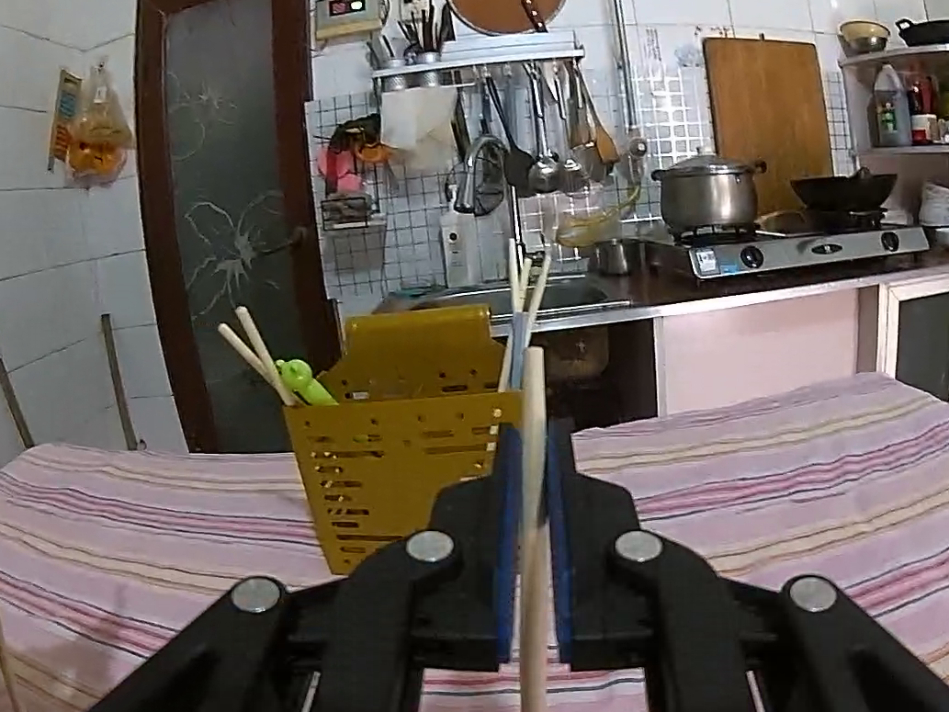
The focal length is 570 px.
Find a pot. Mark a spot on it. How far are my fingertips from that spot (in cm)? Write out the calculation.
Where the fingertips would meet: at (534, 445), depth ≈ 12.9 cm
Pot: at (703, 189), depth ≈ 126.4 cm
Ahead = object depth - fingertip depth = 126.4 - 12.9 = 113.5 cm
Right of the fingertips ≈ 40.4 cm
Down from the fingertips ≈ -26.8 cm
Total distance = √(ahead² + right² + down²) = √(113.5² + 40.4² + (-26.8)²) = 123.4 cm
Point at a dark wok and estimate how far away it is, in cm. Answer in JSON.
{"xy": [830, 193], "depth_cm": 133.0}
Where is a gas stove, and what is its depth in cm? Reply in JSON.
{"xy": [728, 252], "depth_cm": 118.1}
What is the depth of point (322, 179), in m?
1.548
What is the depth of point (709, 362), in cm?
117.0
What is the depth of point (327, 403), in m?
0.327
